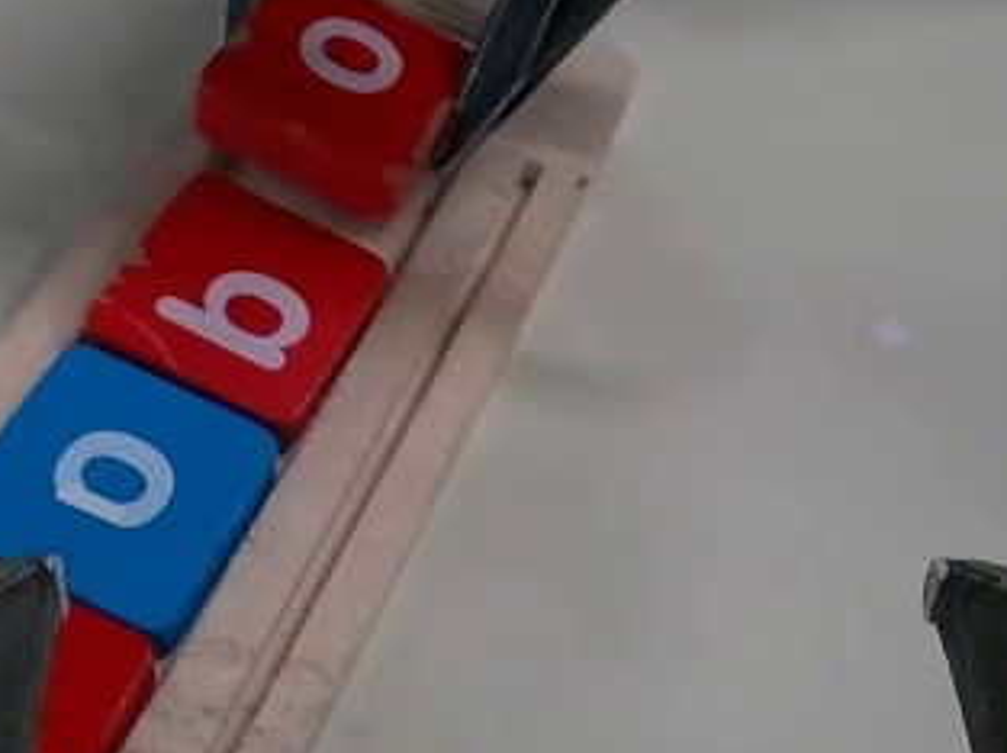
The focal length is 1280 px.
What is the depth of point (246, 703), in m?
0.145
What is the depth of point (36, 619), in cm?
9.7
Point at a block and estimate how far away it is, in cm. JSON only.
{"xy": [336, 88], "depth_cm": 17.3}
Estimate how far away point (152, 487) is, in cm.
15.2
